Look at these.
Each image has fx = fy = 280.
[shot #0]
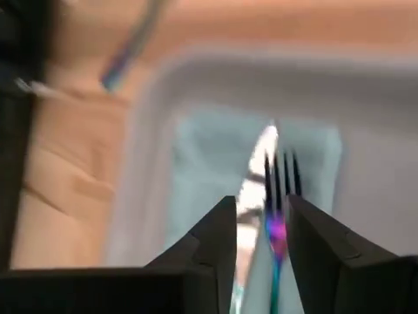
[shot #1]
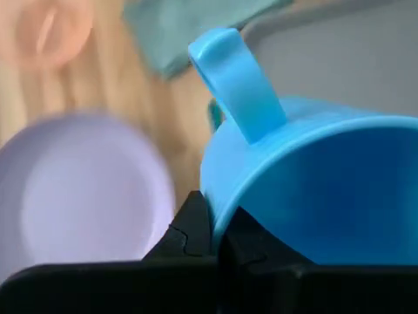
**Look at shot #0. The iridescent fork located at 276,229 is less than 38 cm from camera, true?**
yes

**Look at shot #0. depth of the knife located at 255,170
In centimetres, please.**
19.0 cm

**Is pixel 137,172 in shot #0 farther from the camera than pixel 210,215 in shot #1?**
yes

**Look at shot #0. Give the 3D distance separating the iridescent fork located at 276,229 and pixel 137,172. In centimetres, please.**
12.1 cm

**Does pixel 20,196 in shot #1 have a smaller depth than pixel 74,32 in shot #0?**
no

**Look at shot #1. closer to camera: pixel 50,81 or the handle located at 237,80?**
the handle located at 237,80

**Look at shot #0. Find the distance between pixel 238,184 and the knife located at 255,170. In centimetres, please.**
1.6 cm

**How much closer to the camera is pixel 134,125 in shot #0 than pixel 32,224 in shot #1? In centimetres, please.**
12.8 cm

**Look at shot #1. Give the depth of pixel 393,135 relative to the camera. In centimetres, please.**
10.2 cm

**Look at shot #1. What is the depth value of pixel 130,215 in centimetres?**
36.4 cm

